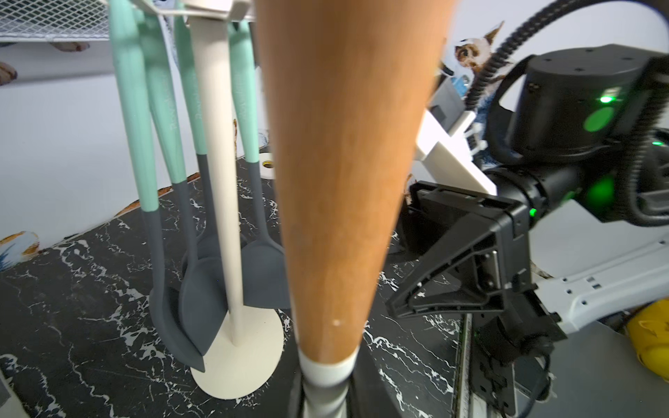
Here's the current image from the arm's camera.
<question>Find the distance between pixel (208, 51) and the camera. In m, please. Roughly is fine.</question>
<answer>0.13m</answer>
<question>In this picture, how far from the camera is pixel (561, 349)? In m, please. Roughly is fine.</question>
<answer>0.48m</answer>
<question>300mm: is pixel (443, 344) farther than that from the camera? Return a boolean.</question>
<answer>true</answer>
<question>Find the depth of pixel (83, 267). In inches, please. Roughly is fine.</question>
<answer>16in</answer>
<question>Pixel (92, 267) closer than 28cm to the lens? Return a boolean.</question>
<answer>false</answer>
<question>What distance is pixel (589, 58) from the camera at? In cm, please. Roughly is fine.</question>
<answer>15cm</answer>
